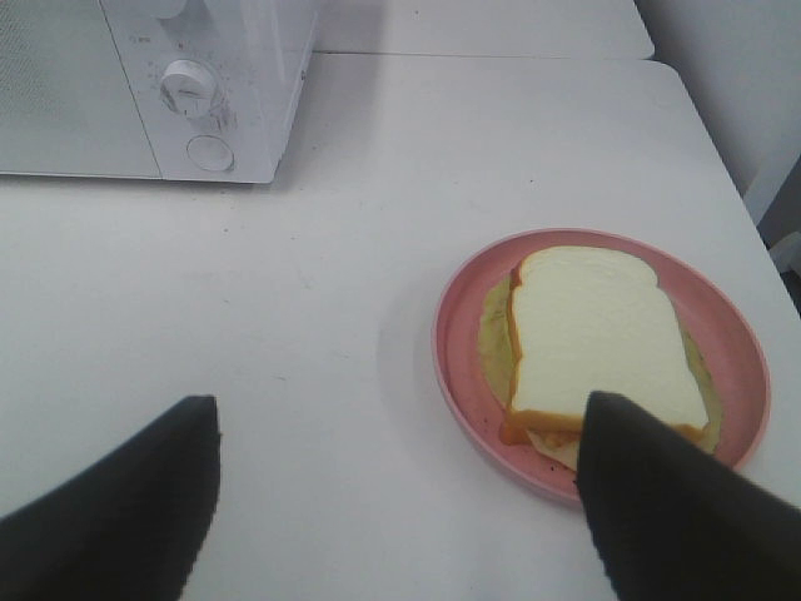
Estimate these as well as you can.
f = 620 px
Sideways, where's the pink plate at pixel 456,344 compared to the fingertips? right 4.4 cm
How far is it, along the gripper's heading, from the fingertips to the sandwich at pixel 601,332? 23.8 cm
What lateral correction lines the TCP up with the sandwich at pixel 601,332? right 12.7 cm
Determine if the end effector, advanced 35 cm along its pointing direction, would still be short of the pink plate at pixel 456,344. no
